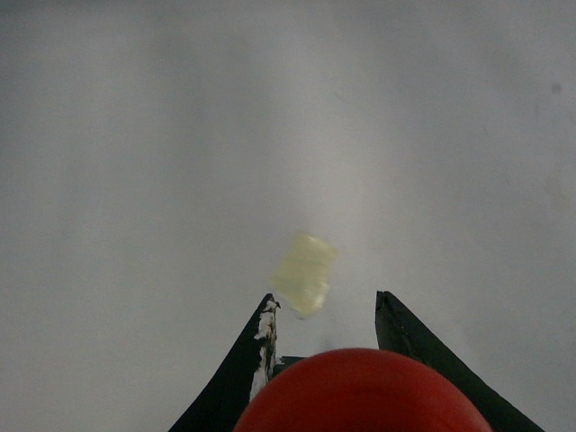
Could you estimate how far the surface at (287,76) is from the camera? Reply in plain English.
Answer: Roughly 0.195 m.
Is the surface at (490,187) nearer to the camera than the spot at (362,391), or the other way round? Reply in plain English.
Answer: That would be the spot at (362,391).
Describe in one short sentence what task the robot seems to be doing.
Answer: The gripper seems to be holding or approaching a rounded object above a pale surface, though the exact task isn't clear.
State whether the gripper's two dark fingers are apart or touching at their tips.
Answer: Apart
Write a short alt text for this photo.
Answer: Rounded red object by dark gripper fingers
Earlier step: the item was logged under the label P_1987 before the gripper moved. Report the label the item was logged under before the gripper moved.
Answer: The item was logged under the label P_1987.
